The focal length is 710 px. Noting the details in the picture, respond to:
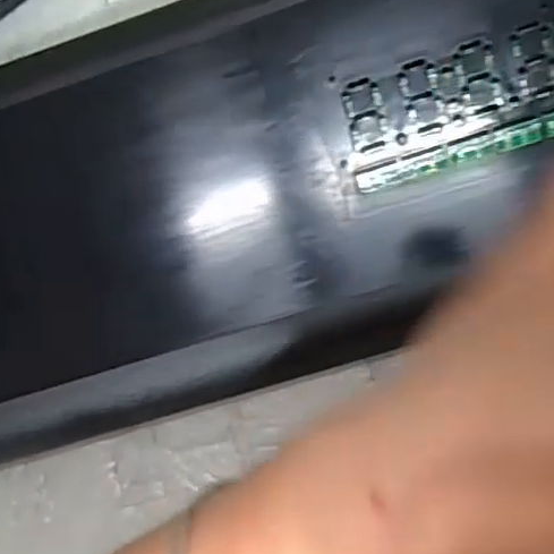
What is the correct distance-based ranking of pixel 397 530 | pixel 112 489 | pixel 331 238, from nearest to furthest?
pixel 397 530 → pixel 331 238 → pixel 112 489

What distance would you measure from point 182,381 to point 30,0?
0.183m

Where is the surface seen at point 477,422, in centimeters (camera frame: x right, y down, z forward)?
(4.9, 3.5, 17.3)

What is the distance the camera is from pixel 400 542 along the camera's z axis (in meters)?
0.172

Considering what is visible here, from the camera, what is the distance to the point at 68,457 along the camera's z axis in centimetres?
31.1

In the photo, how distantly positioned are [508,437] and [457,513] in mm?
21

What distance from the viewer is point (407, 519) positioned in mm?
171

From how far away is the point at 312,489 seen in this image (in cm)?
18.6

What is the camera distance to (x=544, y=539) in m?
0.173

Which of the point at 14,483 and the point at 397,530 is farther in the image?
the point at 14,483

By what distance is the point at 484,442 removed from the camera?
0.172m

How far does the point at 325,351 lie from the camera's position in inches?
9.67

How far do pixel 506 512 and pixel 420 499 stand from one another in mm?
21

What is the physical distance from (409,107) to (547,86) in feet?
0.146

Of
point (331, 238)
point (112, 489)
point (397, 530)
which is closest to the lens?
point (397, 530)

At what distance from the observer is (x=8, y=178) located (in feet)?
1.256

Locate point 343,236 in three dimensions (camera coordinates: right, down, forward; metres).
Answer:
(0.022, -0.014, 0.234)

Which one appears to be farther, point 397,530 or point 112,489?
point 112,489

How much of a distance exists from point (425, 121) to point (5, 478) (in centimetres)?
22.6

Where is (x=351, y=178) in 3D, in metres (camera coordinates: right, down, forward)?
(0.025, -0.033, 0.233)

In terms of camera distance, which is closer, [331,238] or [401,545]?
[401,545]

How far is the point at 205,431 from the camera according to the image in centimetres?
30.1
